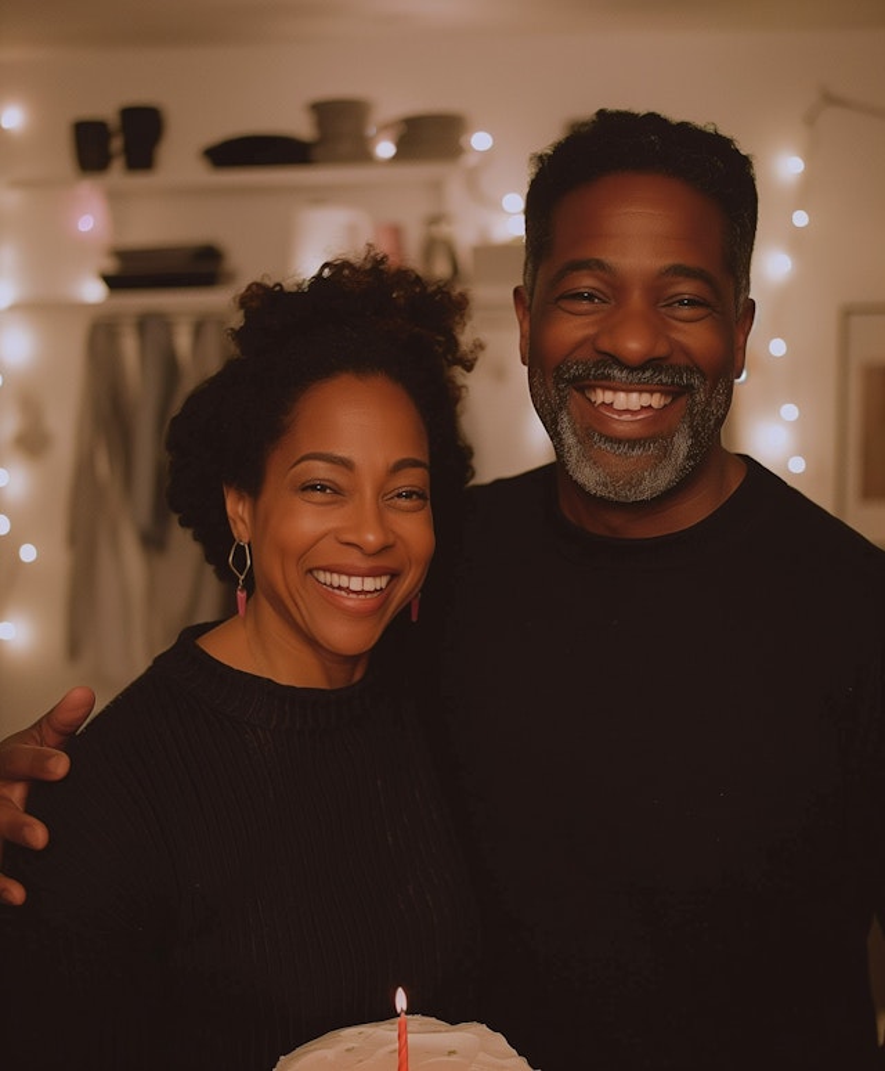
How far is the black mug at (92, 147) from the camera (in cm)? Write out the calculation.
Opposite edges: (92, 119), (92, 174)
Real size ≈ 20.2 cm
Size in pixels = 174 - 119 = 55 px
Focal length ≈ 1030 px
Distance = focal length * real size / size in pixels = 1030 * 20.2 / 55 = 378.3 cm
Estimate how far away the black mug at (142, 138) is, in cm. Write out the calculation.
Opposite edges: (141, 105), (141, 172)
Real size ≈ 24.6 cm
Size in pixels = 172 - 105 = 67 px
Distance = focal length * real size / size in pixels = 1030 * 24.6 / 67 = 378.2 cm
